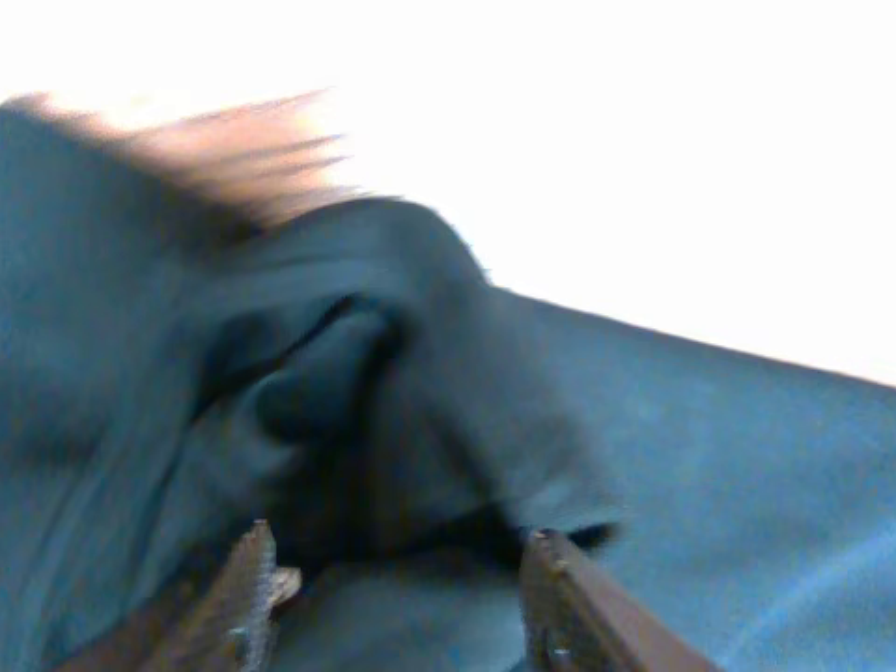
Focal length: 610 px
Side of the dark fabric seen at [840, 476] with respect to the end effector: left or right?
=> Right, I think.
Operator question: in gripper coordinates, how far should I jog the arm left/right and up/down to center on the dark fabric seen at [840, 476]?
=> Move the gripper 6.1 inches right and 2.5 inches down.
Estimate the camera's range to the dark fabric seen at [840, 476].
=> It's about 8.3 inches away.
